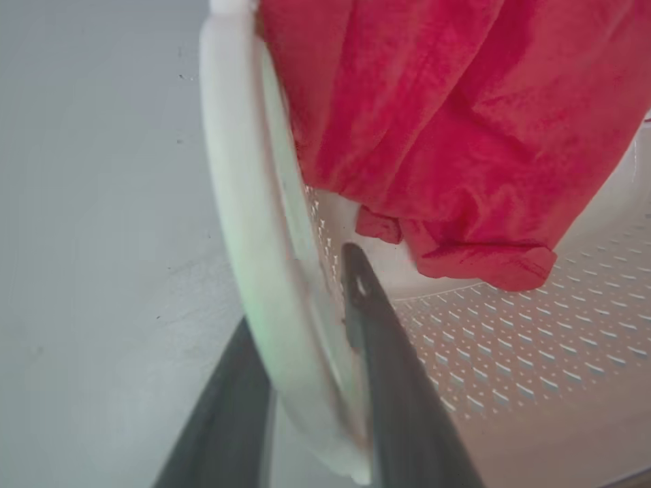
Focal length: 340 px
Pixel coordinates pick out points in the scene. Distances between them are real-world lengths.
dist pixel (628, 281) to pixel (433, 255) = 13.4 centimetres
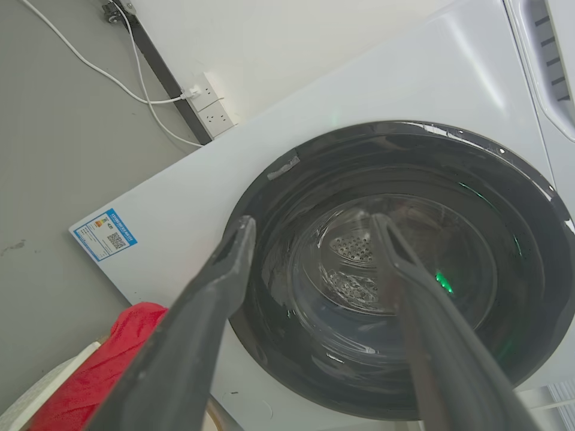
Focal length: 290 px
dist the wall socket at (209, 108) to pixel (149, 161) = 33.3 centimetres
